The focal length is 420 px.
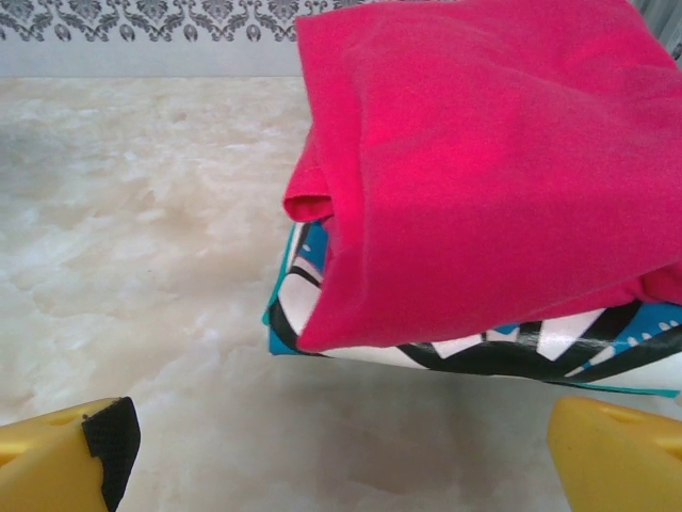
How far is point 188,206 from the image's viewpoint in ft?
0.93

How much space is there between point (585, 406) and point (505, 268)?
0.04 metres

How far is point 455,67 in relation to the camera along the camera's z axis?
0.18m

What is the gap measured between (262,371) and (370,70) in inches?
5.83

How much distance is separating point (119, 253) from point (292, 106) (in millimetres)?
209

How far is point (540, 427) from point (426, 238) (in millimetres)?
120

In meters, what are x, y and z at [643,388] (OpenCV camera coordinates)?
(0.108, 0.046, 0.149)

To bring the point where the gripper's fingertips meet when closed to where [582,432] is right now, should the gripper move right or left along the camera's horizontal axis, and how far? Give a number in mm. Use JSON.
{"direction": "right", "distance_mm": 47}

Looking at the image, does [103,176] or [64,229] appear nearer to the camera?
[64,229]

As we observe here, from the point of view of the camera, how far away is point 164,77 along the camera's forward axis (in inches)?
16.53

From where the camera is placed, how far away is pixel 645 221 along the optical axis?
11.5 cm

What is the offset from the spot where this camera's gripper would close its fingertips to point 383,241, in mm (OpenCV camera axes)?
(12, -41, 29)

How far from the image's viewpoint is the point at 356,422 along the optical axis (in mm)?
184

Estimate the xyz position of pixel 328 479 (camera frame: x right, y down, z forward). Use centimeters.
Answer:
(-0.5, 8.8, 16.8)

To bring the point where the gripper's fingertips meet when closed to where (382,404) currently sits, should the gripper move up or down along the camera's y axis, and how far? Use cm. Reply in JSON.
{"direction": "down", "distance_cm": 3.0}

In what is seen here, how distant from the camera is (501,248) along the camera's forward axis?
4.50 inches

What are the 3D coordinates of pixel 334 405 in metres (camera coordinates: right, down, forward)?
(-0.003, 0.065, 0.189)

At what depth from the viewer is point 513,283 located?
0.374ft

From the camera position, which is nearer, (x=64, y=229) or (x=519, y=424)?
(x=519, y=424)

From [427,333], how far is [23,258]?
0.25 meters

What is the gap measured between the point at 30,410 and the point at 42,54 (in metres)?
0.38

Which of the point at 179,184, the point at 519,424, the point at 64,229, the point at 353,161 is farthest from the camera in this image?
the point at 179,184

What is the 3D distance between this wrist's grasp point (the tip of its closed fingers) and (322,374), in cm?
10.8

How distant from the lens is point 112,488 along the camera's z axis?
0.09m

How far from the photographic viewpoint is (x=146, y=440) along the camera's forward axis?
0.18 m

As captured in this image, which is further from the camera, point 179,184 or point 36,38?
point 36,38

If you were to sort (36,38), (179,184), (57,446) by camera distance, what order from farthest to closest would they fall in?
(36,38) → (179,184) → (57,446)
